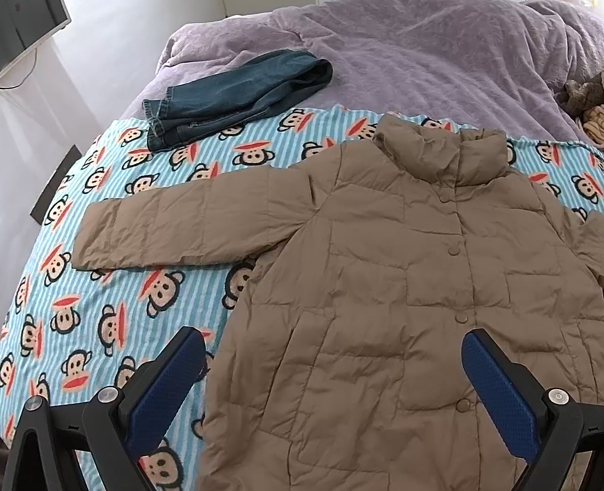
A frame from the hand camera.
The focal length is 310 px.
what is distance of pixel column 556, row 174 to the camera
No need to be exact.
Around 46 centimeters

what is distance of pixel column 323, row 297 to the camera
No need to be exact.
Around 36 centimeters

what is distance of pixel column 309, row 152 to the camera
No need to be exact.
Around 53 centimeters

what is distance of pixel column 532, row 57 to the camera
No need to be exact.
Around 56 centimeters

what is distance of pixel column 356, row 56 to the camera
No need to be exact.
Around 74 centimeters

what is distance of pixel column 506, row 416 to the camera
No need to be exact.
Around 7 centimeters

